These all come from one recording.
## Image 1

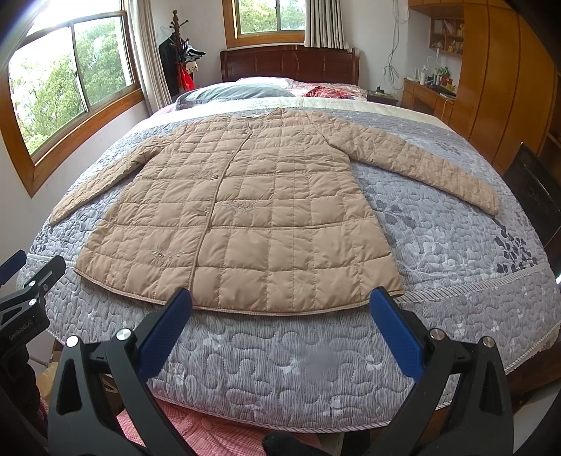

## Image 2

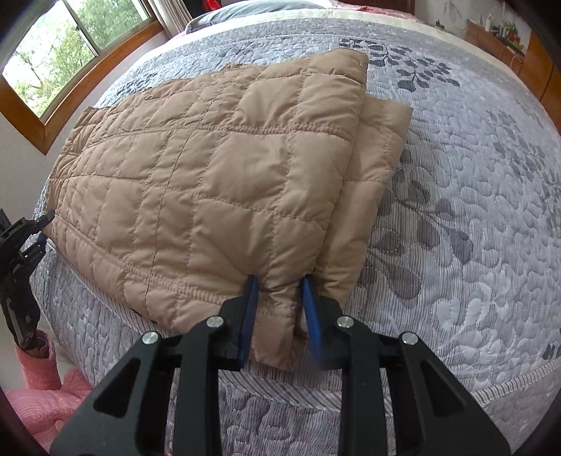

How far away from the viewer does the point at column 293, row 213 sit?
0.116 m
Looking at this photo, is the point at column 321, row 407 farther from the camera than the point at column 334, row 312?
Yes
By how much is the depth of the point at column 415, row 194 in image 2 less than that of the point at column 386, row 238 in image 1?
0.151 m
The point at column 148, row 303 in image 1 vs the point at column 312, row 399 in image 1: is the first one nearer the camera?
No
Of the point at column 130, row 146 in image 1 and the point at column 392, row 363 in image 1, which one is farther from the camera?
The point at column 130, row 146 in image 1
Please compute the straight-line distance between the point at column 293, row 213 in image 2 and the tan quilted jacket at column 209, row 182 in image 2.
0.056 m
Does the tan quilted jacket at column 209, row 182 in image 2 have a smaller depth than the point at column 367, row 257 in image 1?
Yes
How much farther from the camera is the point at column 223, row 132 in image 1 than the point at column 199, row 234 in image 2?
0.385 m
